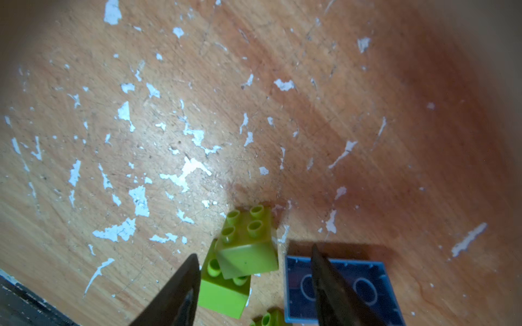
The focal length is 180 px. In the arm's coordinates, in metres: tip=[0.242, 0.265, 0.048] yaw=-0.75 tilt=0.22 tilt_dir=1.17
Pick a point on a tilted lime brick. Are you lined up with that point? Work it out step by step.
Tilted lime brick: at (245, 253)
Where the gripper would land: (257, 257)
Gap right in the image ≈ -0.006 m
Gap up in the image ≈ 0.002 m
Image right, in the arm's axes = (cos(yaw), sin(yaw)) = (cos(-0.75), sin(-0.75)) = (0.732, -0.682)
Image up, in the arm's axes = (-sin(yaw), cos(yaw)) = (0.682, 0.732)
Move = gap right × image right + gap up × image up = -0.006 × (0.732, -0.682) + 0.002 × (0.682, 0.732) = (-0.003, 0.006) m
Target = tip + move = (0.242, 0.265) + (-0.003, 0.006) = (0.239, 0.271) m
Length of the move = √((-0.003)² + 0.006²) = 0.007 m
Lined up (within 0.02 m)? 0.007 < 0.02, so yes
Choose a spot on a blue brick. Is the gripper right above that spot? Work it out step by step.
Blue brick: at (296, 282)
Where the gripper would land: (257, 257)
Gap right in the image ≈ 0.025 m
Gap up in the image ≈ -0.026 m
Image right, in the arm's axes = (cos(yaw), sin(yaw)) = (cos(-0.75), sin(-0.75)) = (0.732, -0.682)
Image up, in the arm's axes = (-sin(yaw), cos(yaw)) = (0.682, 0.732)
Move = gap right × image right + gap up × image up = 0.025 × (0.732, -0.682) + (-0.026) × (0.682, 0.732) = (0.001, -0.036) m
Target = tip + move = (0.242, 0.265) + (0.001, -0.036) = (0.243, 0.229) m
Length of the move = √(0.001² + (-0.036)²) = 0.036 m
Lined up (within 0.02 m)? 0.036 ≥ 0.02, so no
